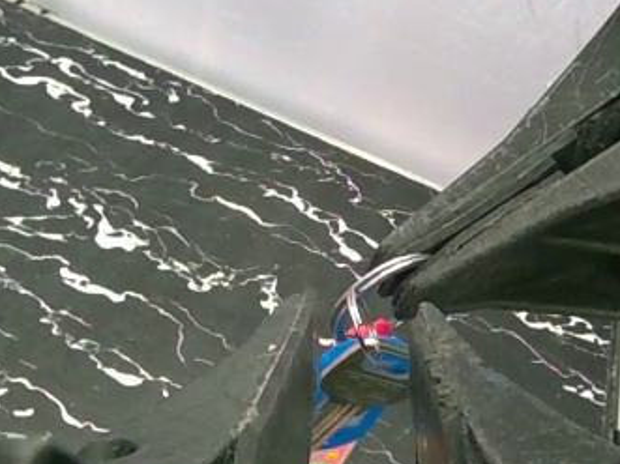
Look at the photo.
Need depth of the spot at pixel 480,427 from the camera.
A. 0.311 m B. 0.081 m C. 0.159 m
B. 0.081 m

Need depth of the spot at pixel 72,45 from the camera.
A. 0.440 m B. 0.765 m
B. 0.765 m

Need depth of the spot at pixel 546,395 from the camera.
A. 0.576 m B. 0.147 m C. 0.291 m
A. 0.576 m

